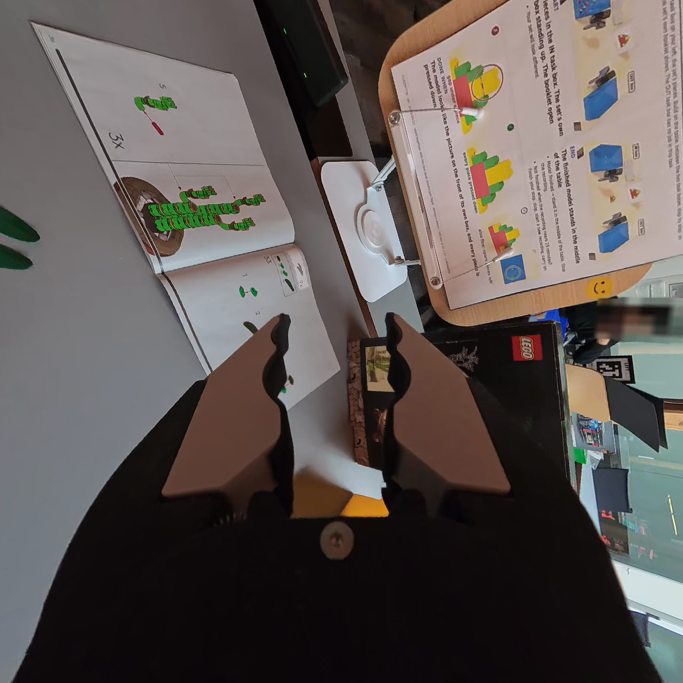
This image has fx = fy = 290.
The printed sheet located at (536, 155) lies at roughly 0.306 meters from the camera.
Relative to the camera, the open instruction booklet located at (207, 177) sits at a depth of 0.304 meters.
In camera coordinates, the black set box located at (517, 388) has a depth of 0.292 meters.
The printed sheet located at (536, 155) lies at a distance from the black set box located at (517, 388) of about 0.249 meters.
